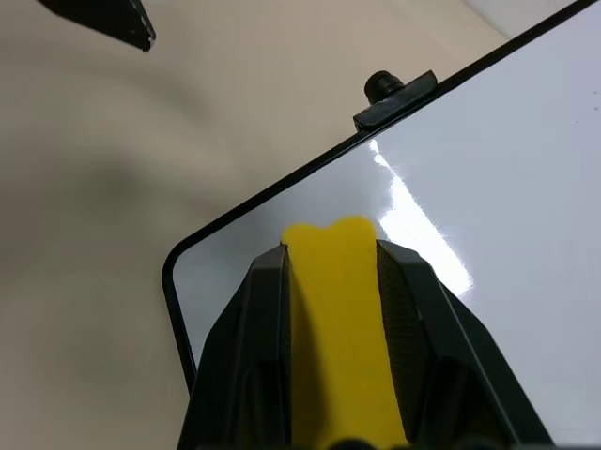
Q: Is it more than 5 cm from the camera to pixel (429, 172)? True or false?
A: true
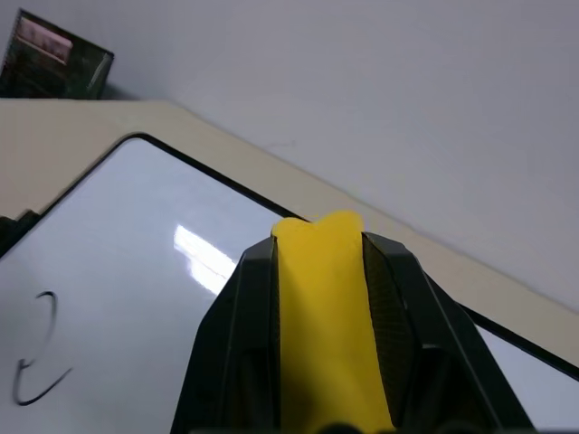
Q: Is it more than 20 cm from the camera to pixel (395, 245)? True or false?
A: false
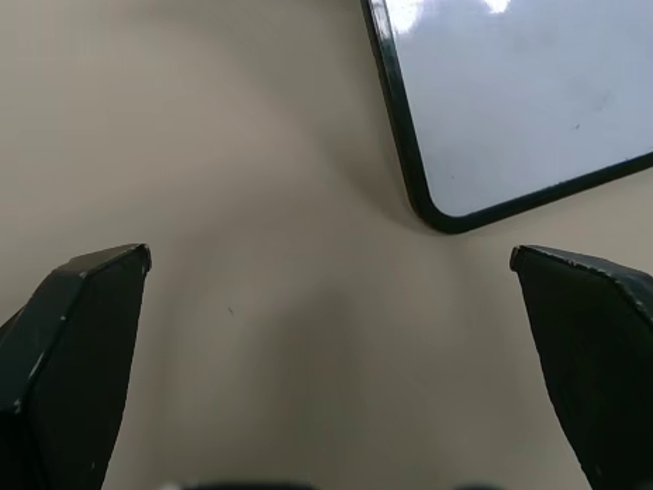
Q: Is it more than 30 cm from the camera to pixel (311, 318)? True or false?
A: false
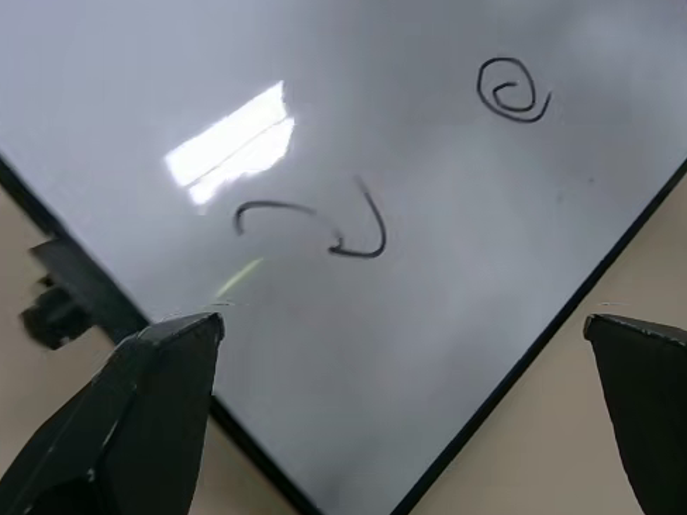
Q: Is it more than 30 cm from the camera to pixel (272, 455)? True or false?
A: false
